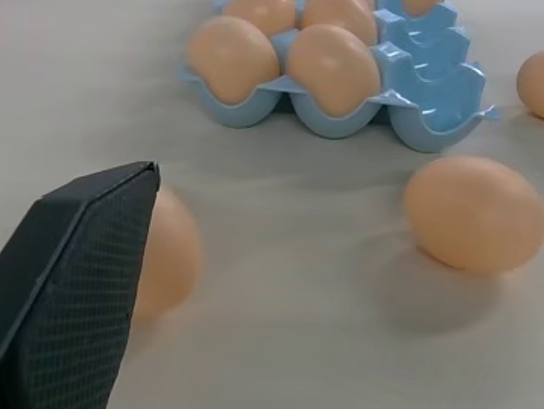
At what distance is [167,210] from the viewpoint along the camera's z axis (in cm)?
18.1

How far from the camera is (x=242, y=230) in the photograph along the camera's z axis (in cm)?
22.2

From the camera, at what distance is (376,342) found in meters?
0.181

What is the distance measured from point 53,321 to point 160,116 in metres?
0.228

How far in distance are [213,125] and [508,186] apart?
0.142m

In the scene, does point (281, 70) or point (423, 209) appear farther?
point (281, 70)

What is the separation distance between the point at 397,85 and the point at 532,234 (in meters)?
0.110

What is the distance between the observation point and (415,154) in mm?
273

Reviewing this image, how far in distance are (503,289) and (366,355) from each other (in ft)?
0.188

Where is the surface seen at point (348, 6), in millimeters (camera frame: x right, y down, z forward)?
(40, -103, 301)

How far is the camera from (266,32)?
0.933 ft

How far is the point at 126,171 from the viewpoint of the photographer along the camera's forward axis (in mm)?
97

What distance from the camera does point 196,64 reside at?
26.1cm

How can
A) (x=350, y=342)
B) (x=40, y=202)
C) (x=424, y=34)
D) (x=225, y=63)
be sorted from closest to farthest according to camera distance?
1. (x=40, y=202)
2. (x=350, y=342)
3. (x=225, y=63)
4. (x=424, y=34)

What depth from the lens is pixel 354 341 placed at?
182mm

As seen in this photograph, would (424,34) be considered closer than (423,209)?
No

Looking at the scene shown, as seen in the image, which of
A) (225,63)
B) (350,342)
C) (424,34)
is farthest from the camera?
(424,34)

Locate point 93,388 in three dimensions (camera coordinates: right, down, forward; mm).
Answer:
(-22, 23, 79)

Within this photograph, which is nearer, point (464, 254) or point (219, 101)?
point (464, 254)

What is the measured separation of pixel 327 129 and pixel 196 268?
4.59 inches

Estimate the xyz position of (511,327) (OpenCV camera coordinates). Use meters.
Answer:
(0.075, 0.039, 0.187)

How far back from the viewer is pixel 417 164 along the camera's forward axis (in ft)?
0.873

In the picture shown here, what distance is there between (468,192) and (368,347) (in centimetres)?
6.2
